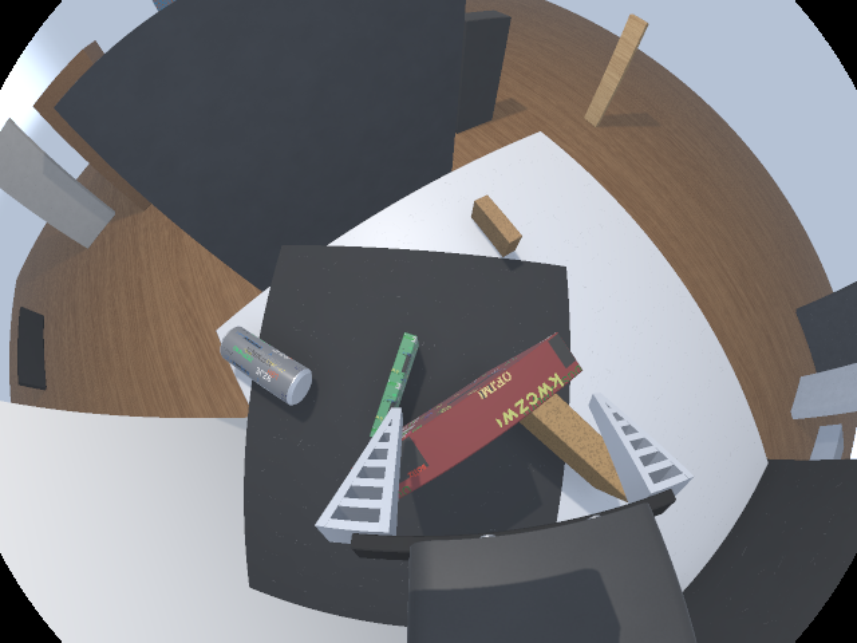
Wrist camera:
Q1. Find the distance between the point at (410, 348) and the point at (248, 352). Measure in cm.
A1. 21.0

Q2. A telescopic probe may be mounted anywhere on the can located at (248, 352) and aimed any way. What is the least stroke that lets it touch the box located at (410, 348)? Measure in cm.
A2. 10.3

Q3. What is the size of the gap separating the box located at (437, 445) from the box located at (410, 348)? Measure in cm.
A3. 0.7

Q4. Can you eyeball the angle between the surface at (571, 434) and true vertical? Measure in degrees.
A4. 89

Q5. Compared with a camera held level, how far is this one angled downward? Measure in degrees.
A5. 75

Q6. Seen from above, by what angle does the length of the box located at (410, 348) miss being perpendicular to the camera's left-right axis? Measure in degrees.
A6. 19

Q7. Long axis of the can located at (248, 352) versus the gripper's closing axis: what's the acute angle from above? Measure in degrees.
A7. 27

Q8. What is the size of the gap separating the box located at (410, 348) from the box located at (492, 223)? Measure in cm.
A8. 17.7

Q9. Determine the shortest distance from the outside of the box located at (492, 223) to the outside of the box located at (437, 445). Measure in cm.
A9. 16.7

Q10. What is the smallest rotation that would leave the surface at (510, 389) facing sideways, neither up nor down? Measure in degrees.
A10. 90

